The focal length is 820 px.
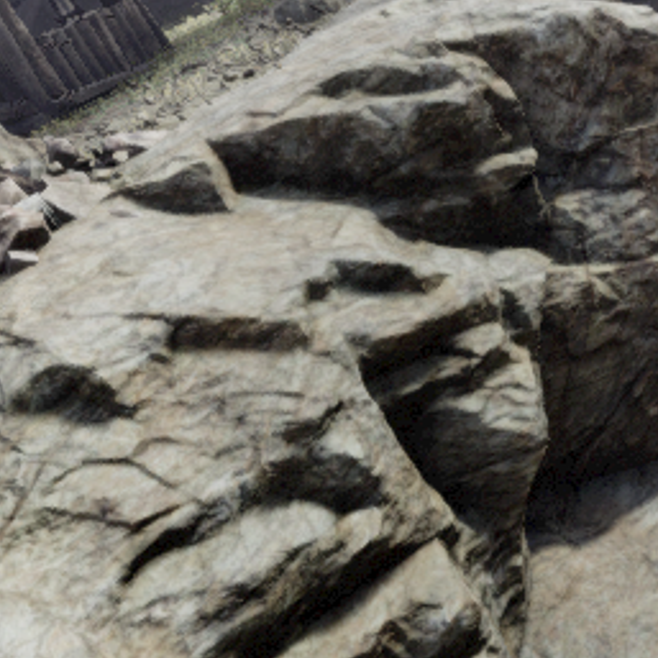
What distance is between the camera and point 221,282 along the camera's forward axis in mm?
5349

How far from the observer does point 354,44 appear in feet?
26.7

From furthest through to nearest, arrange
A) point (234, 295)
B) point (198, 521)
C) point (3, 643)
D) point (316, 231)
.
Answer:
1. point (316, 231)
2. point (234, 295)
3. point (198, 521)
4. point (3, 643)

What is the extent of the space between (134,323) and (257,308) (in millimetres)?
700

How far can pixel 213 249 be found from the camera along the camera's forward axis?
5774mm

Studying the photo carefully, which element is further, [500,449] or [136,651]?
[500,449]

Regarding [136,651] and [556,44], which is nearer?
[136,651]

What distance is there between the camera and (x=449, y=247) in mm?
6920

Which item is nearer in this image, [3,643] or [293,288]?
[3,643]

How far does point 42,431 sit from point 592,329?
453 centimetres

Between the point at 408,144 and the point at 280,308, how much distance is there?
2367mm

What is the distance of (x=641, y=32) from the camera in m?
7.60

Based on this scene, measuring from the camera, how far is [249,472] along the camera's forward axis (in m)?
4.53

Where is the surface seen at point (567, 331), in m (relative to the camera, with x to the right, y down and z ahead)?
(2.08, 0.03, 6.86)

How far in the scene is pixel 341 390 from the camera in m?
4.96

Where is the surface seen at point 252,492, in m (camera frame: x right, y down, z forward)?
(-0.38, 0.90, 4.51)

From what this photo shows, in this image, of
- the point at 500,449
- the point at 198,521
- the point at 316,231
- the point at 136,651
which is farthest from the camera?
the point at 316,231

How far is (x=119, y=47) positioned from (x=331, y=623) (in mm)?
12123

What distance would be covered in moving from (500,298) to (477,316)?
17.7 inches

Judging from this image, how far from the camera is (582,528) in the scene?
705cm

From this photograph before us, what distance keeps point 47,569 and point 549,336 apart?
4337 millimetres

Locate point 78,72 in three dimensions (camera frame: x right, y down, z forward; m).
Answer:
(-3.71, -3.90, 13.75)

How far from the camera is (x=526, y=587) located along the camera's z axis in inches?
236
